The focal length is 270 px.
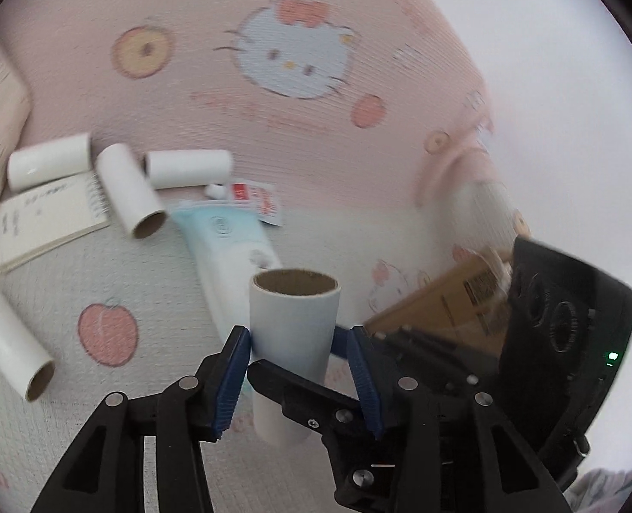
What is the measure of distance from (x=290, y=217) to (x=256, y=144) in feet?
0.38

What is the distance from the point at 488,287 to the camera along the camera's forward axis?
21.9 cm

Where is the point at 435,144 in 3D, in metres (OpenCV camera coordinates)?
(0.265, -0.248, 0.506)

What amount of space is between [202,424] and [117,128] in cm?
29.8

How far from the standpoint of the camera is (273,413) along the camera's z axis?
0.12m

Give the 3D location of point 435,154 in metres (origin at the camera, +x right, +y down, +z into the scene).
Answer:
(0.270, -0.229, 0.520)

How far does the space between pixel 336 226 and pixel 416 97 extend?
30.1 cm

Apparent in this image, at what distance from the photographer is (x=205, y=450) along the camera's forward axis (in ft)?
0.54

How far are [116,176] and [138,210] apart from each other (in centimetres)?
4.5

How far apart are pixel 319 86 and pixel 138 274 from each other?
334 mm

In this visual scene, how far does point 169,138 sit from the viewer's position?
252 millimetres

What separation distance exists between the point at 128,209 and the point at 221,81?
0.604 ft

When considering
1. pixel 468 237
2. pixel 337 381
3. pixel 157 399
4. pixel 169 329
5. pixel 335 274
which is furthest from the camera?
pixel 468 237

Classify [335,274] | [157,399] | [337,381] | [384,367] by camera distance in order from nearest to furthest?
[157,399], [384,367], [337,381], [335,274]

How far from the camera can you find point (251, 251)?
247 mm

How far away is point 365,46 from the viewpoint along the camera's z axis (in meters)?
0.30

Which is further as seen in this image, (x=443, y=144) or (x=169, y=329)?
(x=443, y=144)

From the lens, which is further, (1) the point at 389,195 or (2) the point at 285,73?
(1) the point at 389,195

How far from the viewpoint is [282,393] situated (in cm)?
9.7

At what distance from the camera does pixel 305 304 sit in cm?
10.3

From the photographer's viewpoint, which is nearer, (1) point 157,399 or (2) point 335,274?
(1) point 157,399

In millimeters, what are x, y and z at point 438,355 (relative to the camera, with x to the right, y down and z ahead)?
(67, 53, 125)

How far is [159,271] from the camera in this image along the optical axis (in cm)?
22.4
